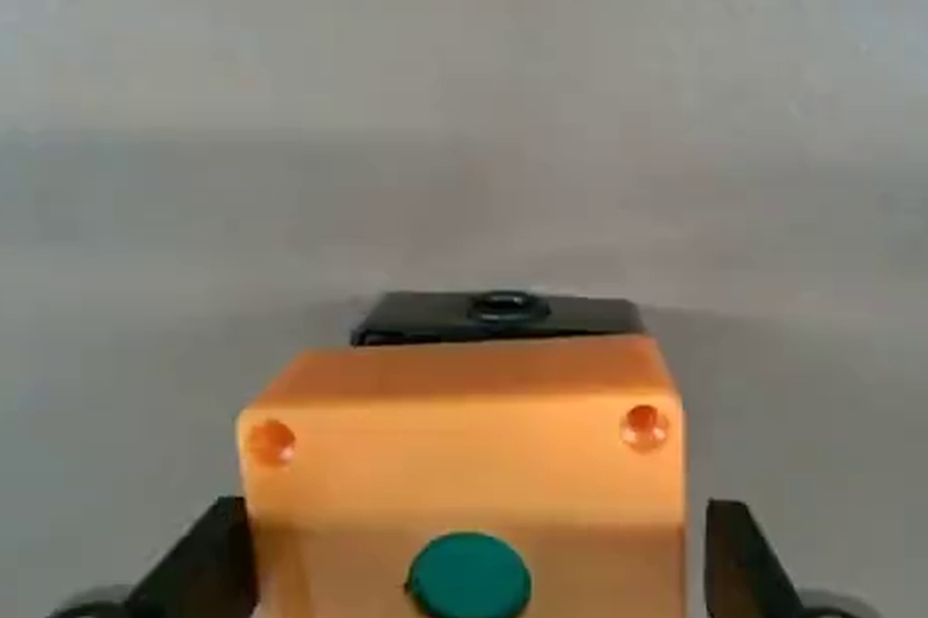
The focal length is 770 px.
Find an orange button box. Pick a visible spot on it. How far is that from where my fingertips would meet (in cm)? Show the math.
Where the fingertips would meet: at (487, 512), depth ≈ 15.6 cm
Orange button box: at (467, 539), depth ≈ 13.1 cm
Forward = object depth − fingertip depth = 13.1 − 15.6 = -2.5 cm
Right of the fingertips ≈ -0.2 cm
Down from the fingertips ≈ -0.3 cm
Total distance = √(forward² + right² + down²) = √((-2.5)² + (-0.2)² + (-0.3)²) = 2.5 cm
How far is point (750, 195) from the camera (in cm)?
20.0
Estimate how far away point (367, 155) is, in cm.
20.0
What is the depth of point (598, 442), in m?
0.128
